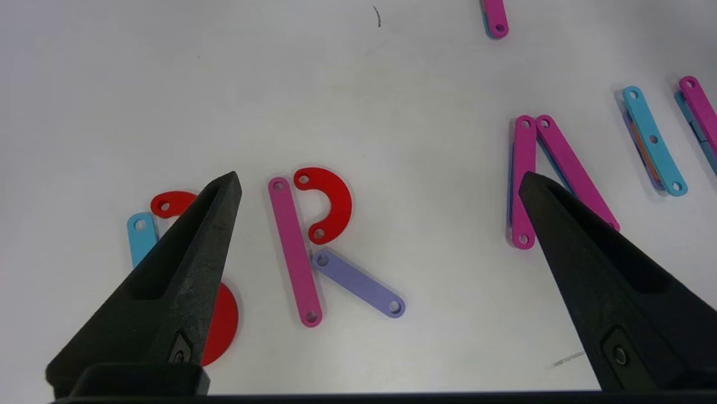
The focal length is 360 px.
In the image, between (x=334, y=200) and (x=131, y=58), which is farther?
(x=131, y=58)

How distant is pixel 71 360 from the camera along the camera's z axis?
62mm

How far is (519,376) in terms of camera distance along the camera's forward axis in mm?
296

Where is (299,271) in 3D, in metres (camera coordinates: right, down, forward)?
(-0.046, 0.059, 0.299)

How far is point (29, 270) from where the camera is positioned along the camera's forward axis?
0.29 m

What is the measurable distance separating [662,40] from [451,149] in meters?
0.29

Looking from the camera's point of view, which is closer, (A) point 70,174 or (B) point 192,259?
(B) point 192,259

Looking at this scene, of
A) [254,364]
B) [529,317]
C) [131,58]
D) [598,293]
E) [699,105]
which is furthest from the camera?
[699,105]

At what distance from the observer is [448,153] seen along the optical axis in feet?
1.13

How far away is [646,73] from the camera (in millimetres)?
390

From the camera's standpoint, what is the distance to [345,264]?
303 millimetres

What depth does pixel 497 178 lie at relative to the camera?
342 millimetres

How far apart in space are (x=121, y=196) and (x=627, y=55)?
0.53m

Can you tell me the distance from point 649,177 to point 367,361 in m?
0.33

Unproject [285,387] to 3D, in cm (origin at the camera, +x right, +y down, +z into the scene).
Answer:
(-5.4, 14.6, 27.9)

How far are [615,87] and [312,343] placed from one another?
0.40m

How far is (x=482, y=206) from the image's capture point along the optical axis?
333 mm

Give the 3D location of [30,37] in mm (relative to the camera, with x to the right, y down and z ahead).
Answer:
(-313, -156, 346)

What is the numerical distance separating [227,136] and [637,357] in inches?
12.86

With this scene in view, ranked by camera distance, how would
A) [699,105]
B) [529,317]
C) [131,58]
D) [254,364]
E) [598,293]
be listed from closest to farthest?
[598,293]
[254,364]
[529,317]
[131,58]
[699,105]

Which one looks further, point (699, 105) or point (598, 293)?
point (699, 105)

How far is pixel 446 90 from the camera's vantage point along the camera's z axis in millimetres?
363

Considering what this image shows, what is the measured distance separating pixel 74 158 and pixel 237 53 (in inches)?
6.89
